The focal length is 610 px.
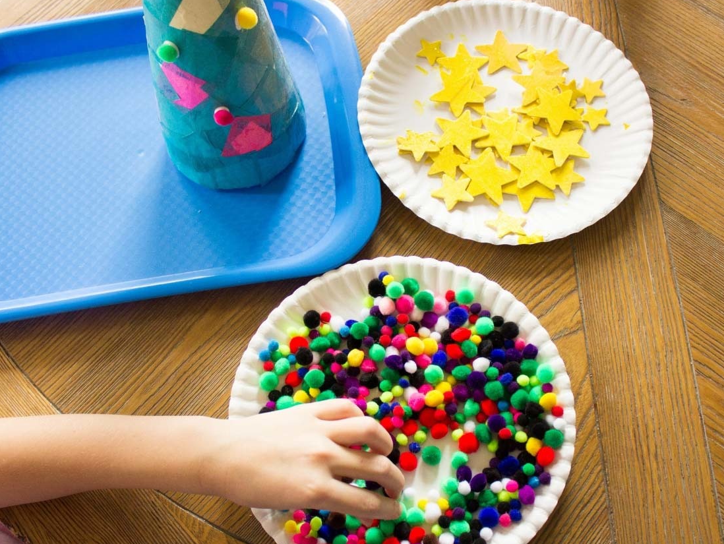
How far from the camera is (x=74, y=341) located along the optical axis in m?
0.55

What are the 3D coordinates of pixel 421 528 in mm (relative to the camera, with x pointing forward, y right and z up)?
(461, 45, -197)

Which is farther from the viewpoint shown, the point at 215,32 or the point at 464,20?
the point at 464,20

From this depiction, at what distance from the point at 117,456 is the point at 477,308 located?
31cm

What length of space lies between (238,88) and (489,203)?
10.1 inches

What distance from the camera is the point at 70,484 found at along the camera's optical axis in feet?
1.42

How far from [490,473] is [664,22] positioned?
52 cm

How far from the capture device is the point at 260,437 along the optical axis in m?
0.42

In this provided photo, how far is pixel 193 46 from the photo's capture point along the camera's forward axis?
46cm

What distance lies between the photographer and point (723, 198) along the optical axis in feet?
1.91

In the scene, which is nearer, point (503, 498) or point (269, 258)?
point (503, 498)

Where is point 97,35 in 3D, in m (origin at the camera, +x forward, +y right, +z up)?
(0.69, -0.30, 0.26)

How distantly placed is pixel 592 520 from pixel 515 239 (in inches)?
9.6

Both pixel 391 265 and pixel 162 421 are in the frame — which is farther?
pixel 391 265

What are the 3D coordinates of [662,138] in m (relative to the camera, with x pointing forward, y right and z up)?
(0.61, 0.30, 0.13)

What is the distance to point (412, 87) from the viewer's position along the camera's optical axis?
0.65 m

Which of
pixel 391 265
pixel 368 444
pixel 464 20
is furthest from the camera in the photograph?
pixel 464 20

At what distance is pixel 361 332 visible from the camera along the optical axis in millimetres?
518

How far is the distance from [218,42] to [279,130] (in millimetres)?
121

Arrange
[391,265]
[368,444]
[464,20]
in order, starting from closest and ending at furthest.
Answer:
[368,444], [391,265], [464,20]

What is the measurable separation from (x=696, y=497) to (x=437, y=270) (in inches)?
10.7

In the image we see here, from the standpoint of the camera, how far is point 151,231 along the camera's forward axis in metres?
0.60

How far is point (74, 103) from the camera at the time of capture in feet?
2.18
